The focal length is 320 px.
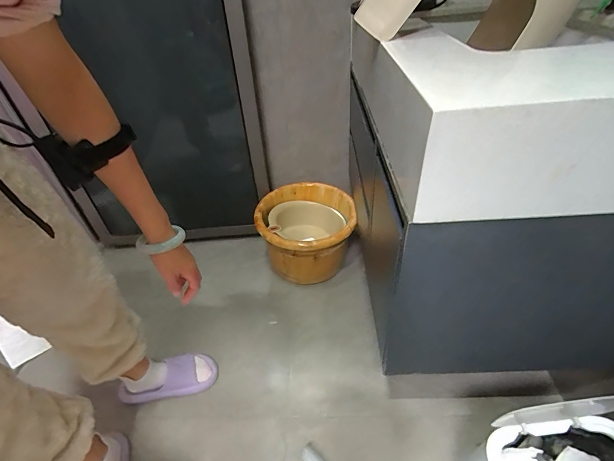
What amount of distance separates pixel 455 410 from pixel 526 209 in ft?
2.270

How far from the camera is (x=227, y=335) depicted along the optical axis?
3.609 ft

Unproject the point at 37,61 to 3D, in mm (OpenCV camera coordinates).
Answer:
(-262, -164, 315)

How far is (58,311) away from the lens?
605mm

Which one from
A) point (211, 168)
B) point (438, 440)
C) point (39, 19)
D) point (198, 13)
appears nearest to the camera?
point (39, 19)

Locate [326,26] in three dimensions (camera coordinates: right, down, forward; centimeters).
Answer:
(6.1, -63.0, 100.1)

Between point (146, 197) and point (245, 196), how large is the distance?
139.0 centimetres

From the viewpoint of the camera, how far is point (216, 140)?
1.783 metres

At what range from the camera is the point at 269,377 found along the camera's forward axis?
98.2 cm

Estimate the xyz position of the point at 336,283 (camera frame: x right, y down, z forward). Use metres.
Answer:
(0.114, 0.202, 1.233)

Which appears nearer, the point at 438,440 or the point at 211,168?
the point at 438,440

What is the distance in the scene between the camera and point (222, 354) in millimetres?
1048

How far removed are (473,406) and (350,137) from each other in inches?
36.33

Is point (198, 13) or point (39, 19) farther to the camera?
point (198, 13)

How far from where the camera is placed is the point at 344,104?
1138mm

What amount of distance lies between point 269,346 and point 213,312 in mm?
249

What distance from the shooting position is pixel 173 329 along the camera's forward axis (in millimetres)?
1094

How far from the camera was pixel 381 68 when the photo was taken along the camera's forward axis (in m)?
0.547

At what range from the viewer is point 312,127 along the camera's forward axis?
124.8 cm

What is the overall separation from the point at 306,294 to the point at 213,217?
3.089ft

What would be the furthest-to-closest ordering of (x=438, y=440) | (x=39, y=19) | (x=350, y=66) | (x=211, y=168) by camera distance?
1. (x=211, y=168)
2. (x=350, y=66)
3. (x=438, y=440)
4. (x=39, y=19)

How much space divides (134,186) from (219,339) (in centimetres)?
76.9

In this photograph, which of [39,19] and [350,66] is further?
[350,66]
